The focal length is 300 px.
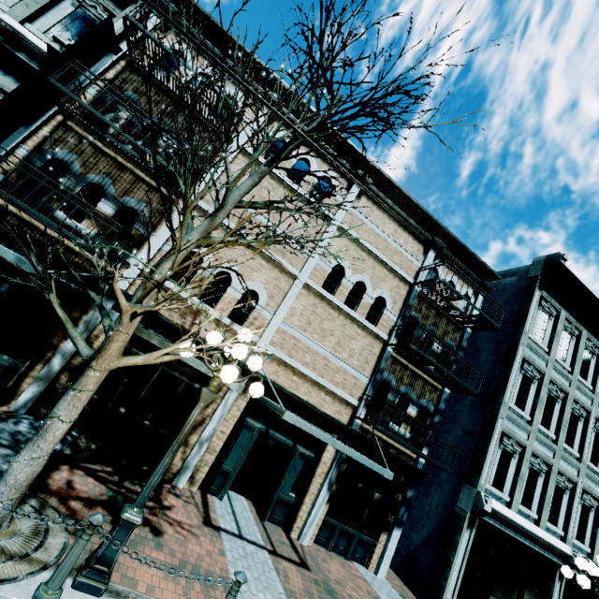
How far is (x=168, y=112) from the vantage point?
351 inches

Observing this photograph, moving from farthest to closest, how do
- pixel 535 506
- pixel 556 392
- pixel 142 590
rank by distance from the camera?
1. pixel 556 392
2. pixel 535 506
3. pixel 142 590

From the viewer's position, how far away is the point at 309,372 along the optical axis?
30.8 ft

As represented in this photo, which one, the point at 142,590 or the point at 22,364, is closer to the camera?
the point at 142,590

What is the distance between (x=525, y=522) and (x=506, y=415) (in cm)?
351

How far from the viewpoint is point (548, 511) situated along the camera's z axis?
11.2 m

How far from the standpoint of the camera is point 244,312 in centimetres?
914

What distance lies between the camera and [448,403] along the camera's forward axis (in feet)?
42.0

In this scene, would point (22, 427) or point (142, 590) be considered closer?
point (142, 590)

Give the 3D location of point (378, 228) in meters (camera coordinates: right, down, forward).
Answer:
(2.96, -2.65, 11.21)

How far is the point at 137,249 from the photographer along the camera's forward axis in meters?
8.12

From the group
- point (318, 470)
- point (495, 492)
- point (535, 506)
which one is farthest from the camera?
point (535, 506)

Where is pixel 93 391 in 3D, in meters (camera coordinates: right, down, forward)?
(-2.89, 1.29, 4.19)

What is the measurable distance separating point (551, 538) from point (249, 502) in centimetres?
1083

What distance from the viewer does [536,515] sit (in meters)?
10.9

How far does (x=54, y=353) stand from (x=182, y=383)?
3.03 meters

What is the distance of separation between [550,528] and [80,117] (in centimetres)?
1997

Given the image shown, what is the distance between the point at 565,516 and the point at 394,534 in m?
7.47

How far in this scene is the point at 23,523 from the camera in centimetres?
399

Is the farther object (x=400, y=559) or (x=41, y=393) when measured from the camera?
(x=400, y=559)

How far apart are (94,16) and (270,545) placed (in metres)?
14.9

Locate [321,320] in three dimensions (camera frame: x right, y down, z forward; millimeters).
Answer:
(724, 693, 9859)

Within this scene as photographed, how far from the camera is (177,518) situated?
6230mm
